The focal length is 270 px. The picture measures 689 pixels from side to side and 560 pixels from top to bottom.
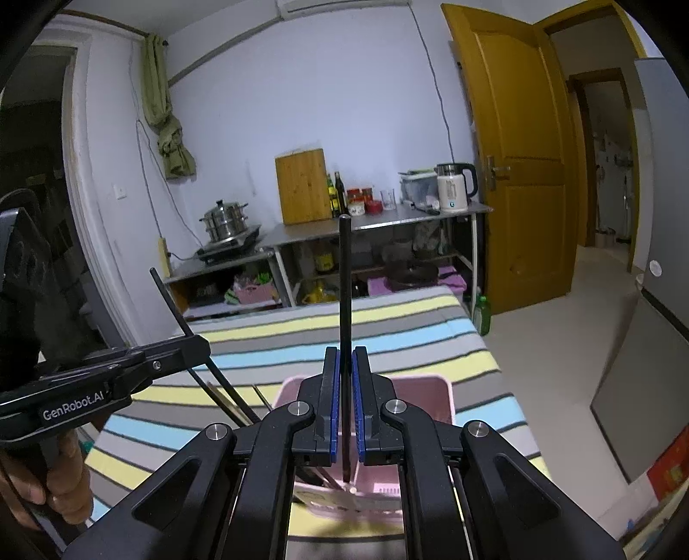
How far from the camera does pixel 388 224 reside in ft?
3.897

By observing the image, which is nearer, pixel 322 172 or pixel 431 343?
pixel 431 343

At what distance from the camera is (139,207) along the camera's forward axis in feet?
3.632

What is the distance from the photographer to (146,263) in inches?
45.38

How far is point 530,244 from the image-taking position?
50.40 inches

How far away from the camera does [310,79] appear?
4.028ft

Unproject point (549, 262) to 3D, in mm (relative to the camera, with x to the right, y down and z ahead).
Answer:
(1354, -170, 1337)

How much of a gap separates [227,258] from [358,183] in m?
0.871

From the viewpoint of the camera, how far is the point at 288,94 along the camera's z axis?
126.9 cm

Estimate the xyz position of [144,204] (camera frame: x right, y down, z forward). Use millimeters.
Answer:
(-1128, -480, 1143)

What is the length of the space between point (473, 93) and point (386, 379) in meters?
1.473

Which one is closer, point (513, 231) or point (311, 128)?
point (513, 231)

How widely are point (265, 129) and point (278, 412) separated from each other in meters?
1.703

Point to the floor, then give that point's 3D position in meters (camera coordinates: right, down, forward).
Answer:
[560,302], at (1.546, 0.093, 1.402)

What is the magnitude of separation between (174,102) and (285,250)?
1.393 metres

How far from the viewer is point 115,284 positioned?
0.966 metres

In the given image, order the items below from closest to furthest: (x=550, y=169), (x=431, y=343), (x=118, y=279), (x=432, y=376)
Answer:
1. (x=432, y=376)
2. (x=431, y=343)
3. (x=118, y=279)
4. (x=550, y=169)

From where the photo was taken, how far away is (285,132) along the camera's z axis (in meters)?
1.378
